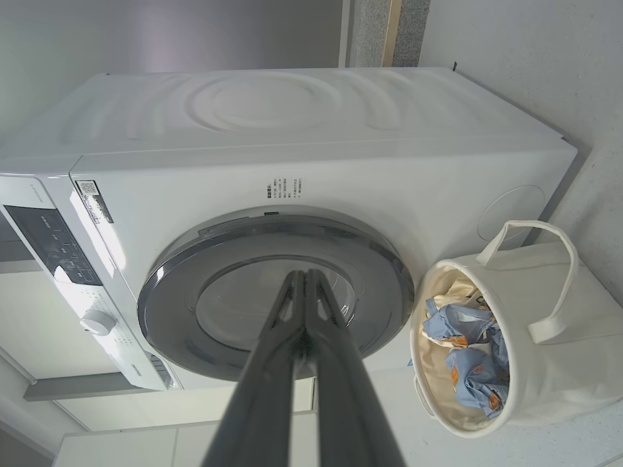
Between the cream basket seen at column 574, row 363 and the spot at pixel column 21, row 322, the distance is 2160 mm.
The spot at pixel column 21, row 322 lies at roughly 1549 mm from the camera.
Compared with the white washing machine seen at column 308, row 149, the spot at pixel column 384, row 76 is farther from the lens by 263 mm.
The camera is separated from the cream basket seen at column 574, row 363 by 373 mm.
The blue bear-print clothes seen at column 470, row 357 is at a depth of 473 mm.
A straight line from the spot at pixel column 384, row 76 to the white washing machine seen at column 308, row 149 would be 386 mm long.
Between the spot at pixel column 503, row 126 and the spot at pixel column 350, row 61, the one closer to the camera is the spot at pixel column 503, row 126.
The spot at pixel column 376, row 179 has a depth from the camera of 439 mm.
